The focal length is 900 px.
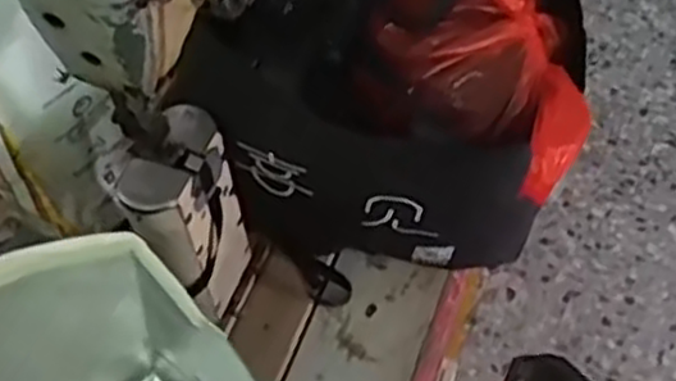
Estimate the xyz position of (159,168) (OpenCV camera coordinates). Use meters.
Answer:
(-0.114, -0.014, 0.585)

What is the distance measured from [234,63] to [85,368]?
251mm

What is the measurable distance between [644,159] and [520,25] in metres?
1.269

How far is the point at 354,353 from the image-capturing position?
0.711 metres

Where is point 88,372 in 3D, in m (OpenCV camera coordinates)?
(-0.176, 0.129, 0.655)

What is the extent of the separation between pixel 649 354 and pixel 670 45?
2.491 feet

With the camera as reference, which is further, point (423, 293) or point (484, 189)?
point (423, 293)

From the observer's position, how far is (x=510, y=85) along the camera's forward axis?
58.8 centimetres

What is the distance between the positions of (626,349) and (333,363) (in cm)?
97.3

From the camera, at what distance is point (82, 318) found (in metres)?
0.650

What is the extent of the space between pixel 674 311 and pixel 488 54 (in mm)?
1129

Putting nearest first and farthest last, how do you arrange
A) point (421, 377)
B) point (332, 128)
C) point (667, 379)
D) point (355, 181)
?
point (332, 128)
point (355, 181)
point (421, 377)
point (667, 379)

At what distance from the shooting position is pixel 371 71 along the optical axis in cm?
61.3

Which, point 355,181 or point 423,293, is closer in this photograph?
point 355,181

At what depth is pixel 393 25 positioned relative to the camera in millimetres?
629

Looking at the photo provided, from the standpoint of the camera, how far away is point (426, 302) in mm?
739

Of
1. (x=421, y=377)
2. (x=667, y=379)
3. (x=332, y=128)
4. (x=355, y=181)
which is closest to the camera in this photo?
(x=332, y=128)

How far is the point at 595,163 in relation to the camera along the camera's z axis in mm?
1752

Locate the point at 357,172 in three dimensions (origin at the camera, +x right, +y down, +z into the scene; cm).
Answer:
(1.4, -1.2, 60.2)

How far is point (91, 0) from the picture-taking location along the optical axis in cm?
44.0

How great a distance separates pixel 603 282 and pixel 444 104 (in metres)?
1.103

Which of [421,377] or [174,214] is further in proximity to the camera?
[421,377]

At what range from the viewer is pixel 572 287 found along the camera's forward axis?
62.36 inches
